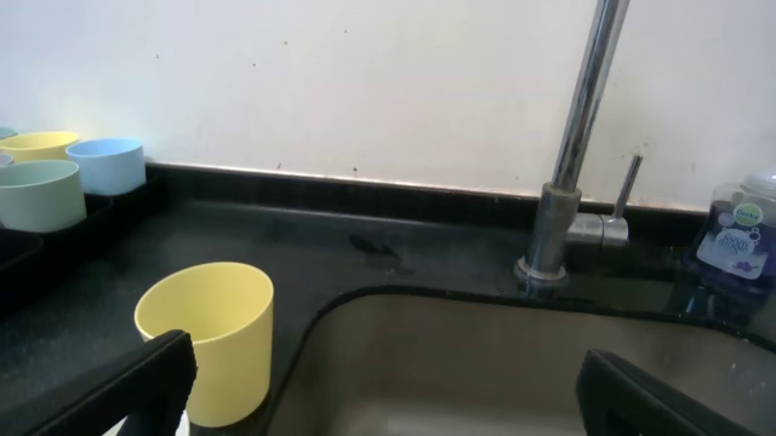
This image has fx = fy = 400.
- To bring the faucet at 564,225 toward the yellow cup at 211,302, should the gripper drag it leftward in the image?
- Yes.
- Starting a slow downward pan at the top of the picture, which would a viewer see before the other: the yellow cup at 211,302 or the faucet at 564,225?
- The faucet.
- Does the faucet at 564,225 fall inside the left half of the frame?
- No.
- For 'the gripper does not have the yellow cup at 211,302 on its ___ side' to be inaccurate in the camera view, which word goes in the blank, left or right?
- Left.
